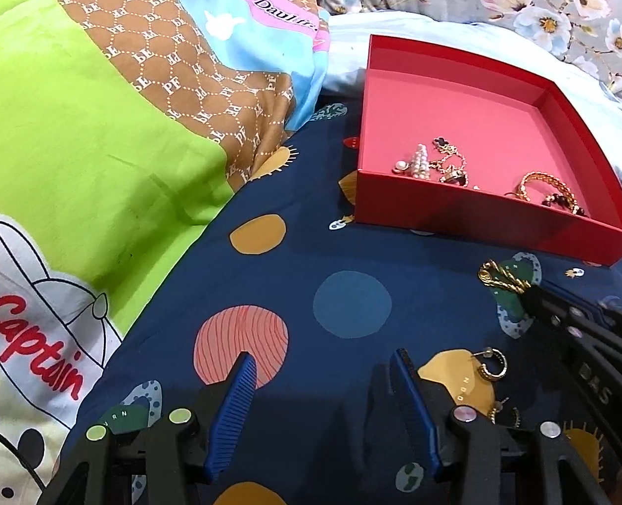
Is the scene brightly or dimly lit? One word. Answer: Brightly
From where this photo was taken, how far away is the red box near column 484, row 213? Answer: 0.161 m
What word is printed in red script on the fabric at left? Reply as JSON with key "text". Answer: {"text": "Captain"}
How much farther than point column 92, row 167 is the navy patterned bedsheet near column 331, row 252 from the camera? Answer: 0.053 m
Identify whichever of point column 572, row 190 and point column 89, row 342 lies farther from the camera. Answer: point column 572, row 190
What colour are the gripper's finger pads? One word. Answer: Blue
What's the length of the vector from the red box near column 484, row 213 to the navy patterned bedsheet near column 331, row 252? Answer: 0.097 m
